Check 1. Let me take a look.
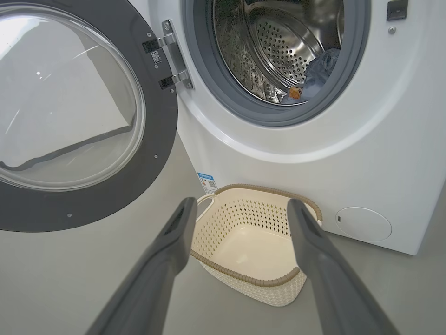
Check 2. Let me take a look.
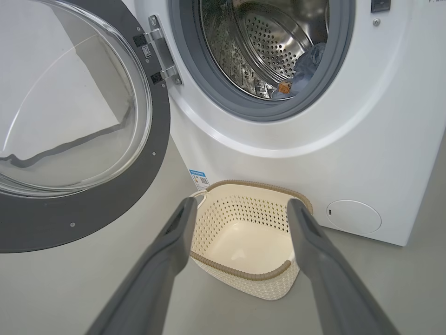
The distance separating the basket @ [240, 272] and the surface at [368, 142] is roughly 29.0 centimeters.
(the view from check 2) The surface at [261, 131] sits 47.9 centimeters from the camera.
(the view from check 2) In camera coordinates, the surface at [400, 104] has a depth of 29.2 centimeters.
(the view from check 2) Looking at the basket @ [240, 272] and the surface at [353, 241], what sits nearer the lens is the basket @ [240, 272].
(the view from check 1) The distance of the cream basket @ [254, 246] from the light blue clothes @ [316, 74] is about 45.4 centimeters.
